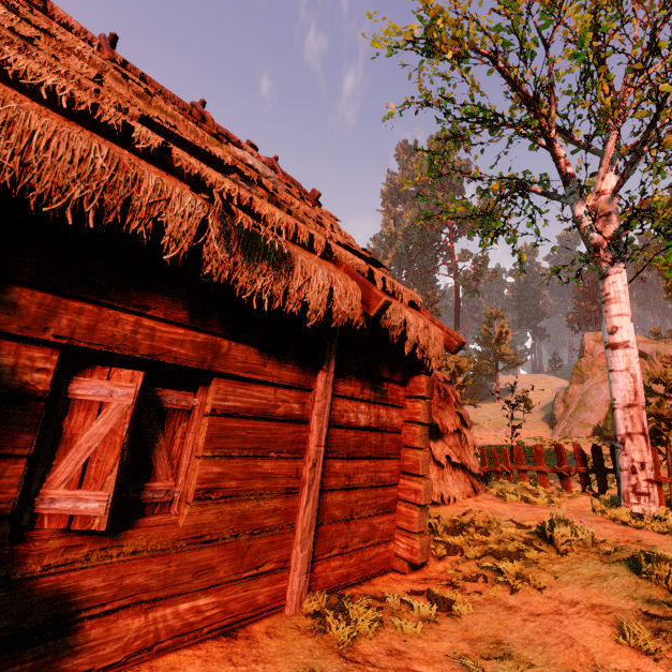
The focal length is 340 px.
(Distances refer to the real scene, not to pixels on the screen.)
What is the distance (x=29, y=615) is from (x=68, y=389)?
1.42 m

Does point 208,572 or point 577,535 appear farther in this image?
point 577,535

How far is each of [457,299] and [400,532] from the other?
69.7m

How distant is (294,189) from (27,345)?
20.9ft

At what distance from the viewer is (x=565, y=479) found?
947cm

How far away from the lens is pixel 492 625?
3.49m

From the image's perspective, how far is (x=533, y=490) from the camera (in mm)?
9248

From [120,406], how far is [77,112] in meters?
2.34

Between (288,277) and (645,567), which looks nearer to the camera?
(288,277)

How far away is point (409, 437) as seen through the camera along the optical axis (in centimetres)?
509

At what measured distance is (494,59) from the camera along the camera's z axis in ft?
27.7

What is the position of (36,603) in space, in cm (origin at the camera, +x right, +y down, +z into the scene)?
(-192, 172, 221)

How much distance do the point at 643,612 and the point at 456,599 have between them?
5.76ft

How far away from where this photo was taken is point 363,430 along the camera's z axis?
4615 millimetres

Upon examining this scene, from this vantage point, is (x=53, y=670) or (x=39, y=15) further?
(x=39, y=15)

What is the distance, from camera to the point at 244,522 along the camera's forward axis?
327 cm

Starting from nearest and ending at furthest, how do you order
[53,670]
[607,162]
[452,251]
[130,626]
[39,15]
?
[53,670] < [130,626] < [39,15] < [607,162] < [452,251]

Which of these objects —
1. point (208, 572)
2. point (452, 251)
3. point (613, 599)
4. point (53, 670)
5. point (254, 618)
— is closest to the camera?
point (53, 670)

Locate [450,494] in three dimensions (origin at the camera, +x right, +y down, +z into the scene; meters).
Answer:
(2.20, 3.04, 6.58)

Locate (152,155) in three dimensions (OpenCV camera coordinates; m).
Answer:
(-1.65, -1.62, 3.08)

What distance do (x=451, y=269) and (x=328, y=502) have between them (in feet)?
252

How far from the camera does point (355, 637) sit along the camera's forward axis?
10.5 ft

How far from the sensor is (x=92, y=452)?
248 cm
